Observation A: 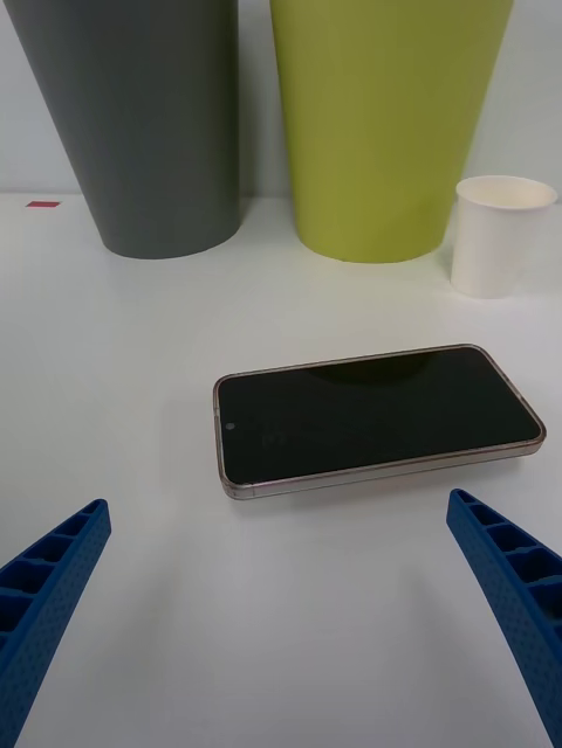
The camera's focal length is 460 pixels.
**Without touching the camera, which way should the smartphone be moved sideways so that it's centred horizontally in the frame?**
left

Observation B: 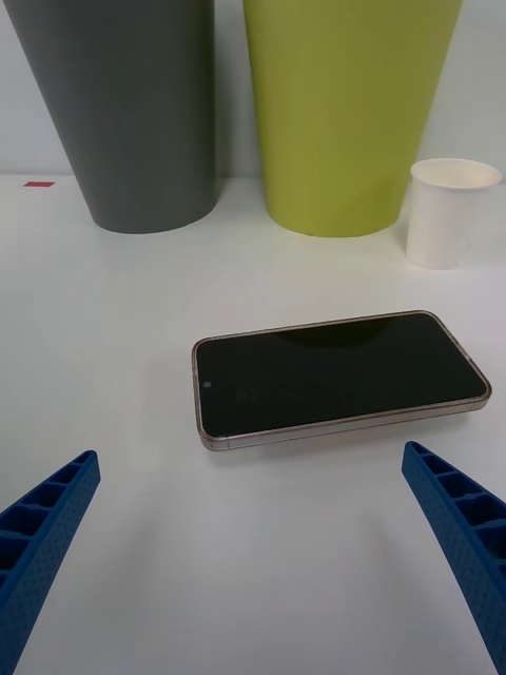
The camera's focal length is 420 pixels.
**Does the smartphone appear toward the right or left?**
right

